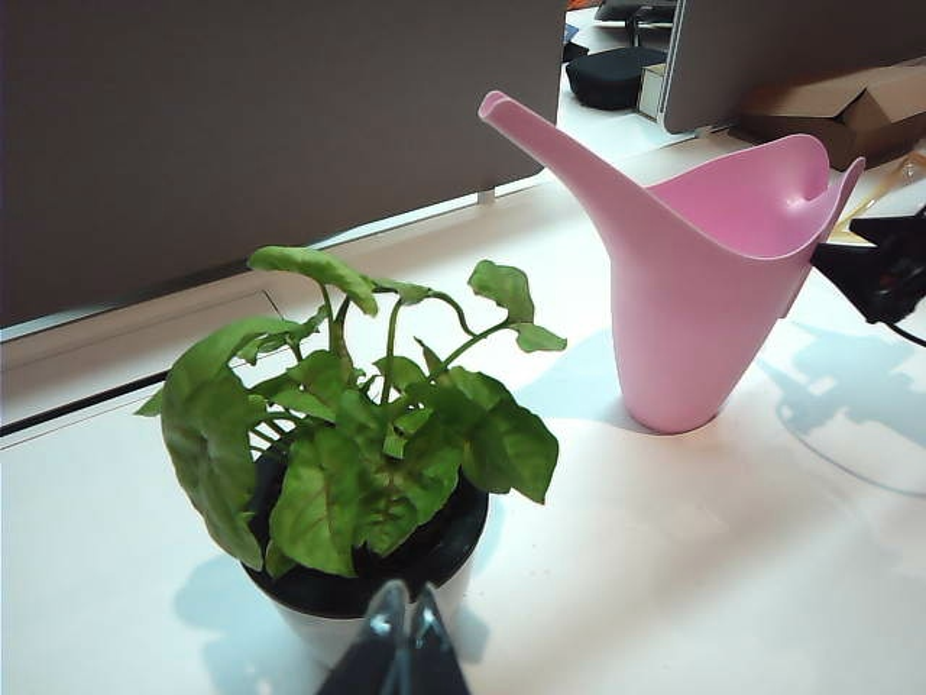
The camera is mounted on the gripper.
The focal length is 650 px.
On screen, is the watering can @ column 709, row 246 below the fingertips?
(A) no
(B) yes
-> (A)
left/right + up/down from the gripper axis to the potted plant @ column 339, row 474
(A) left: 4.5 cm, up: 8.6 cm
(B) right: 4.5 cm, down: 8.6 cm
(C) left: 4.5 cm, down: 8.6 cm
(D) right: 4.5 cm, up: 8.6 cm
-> (C)
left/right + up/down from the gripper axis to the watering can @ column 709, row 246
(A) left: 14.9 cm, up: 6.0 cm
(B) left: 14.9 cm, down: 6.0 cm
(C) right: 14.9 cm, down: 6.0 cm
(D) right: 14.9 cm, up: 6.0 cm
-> (C)
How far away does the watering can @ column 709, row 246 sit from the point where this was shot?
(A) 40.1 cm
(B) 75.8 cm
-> (A)
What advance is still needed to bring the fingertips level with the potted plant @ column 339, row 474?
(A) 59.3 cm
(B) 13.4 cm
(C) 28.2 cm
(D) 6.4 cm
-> (B)
